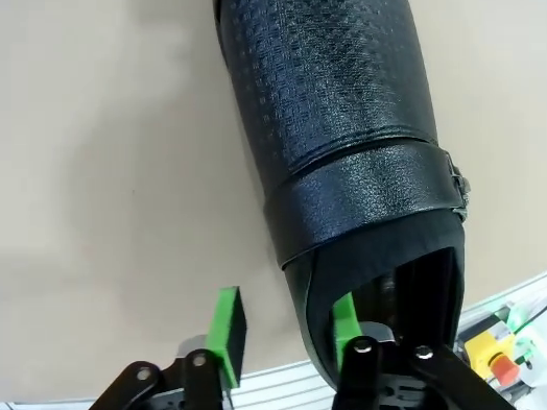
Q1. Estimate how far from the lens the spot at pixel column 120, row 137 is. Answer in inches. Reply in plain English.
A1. About 6.6 inches from the camera.

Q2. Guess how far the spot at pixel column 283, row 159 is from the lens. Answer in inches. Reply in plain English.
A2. Roughly 4.9 inches from the viewpoint.

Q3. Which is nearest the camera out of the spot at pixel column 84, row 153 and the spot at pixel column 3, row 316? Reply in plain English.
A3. The spot at pixel column 84, row 153.

